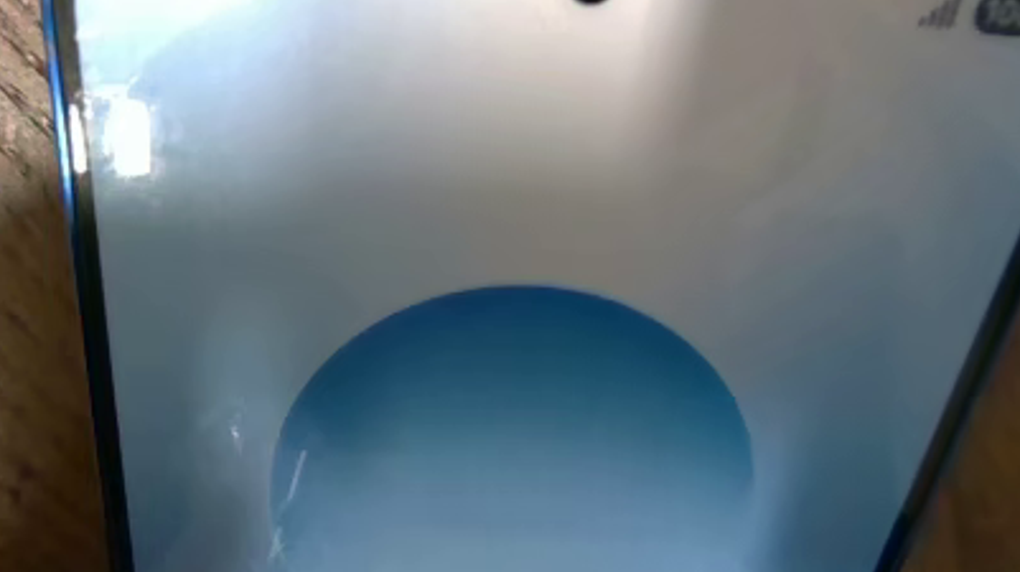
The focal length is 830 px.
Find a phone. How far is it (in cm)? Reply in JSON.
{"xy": [565, 191], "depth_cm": 6.3}
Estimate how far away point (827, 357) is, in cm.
6.9
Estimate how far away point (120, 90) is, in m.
0.060
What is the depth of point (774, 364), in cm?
7.0
